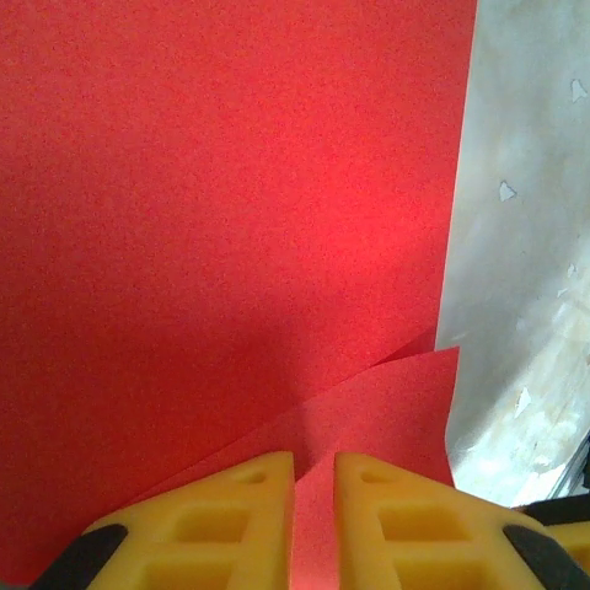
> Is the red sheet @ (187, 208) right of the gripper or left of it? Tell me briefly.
left
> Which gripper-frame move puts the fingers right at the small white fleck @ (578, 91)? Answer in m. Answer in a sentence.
You'd move 0.09 m right, 0.06 m up and 0.10 m forward.
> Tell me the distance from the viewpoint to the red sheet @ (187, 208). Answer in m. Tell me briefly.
Maybe 0.07 m.
